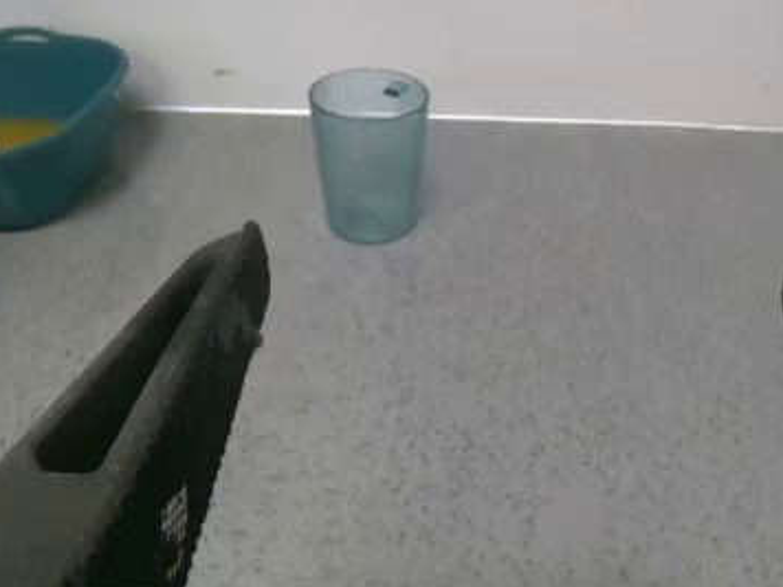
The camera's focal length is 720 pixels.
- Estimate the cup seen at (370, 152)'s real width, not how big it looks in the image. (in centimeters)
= 7.4
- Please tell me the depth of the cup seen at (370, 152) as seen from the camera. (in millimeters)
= 489
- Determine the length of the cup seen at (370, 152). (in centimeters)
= 13.0
